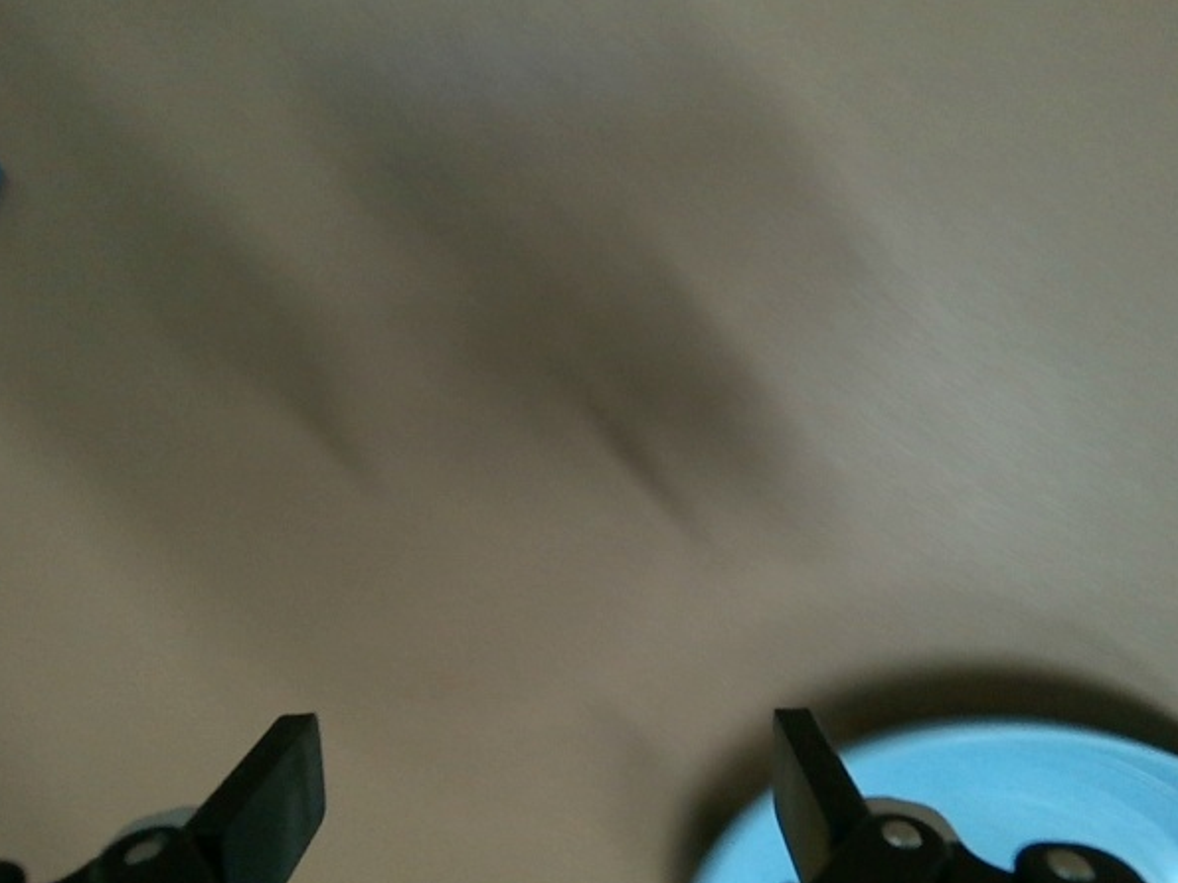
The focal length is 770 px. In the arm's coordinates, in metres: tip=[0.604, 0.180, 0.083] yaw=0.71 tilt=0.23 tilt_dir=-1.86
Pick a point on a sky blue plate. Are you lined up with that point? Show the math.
Sky blue plate: at (1032, 804)
Going straight down, the gripper lands at: (615, 564)
Error right in the image ≈ 0.131 m
Error up in the image ≈ -0.069 m
Image right, in the arm's axes = (cos(yaw), sin(yaw)) = (cos(0.71), sin(0.71)) = (0.758, 0.652)
Image up, in the arm's axes = (-sin(yaw), cos(yaw)) = (-0.652, 0.758)
Move = error right × image right + error up × image up = 0.131 × (0.758, 0.652) + (-0.069) × (-0.652, 0.758) = (0.144, 0.033) m
Goal = tip + move = (0.604, 0.180) + (0.144, 0.033) = (0.748, 0.213) m
Distance to move = √(0.144² + 0.033²) = 0.148 m
Lined up (within 0.02 m)? 0.148 ≥ 0.02, so no
